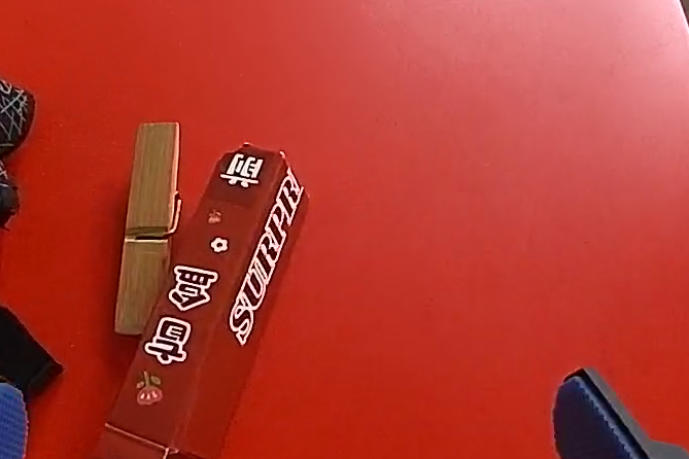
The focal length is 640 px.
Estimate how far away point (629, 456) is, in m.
0.079
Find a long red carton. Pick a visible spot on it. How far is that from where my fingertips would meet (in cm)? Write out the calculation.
Where the fingertips would meet: at (289, 378), depth ≈ 12.9 cm
Long red carton: at (174, 407), depth ≈ 13.3 cm
Ahead = object depth − fingertip depth = 13.3 − 12.9 = 0.4 cm
Right of the fingertips ≈ -2.5 cm
Down from the fingertips ≈ 0.8 cm
Total distance = √(ahead² + right² + down²) = √(0.4² + (-2.5)² + 0.8²) = 2.7 cm
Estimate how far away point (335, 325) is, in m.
0.157
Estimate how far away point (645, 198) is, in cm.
17.2
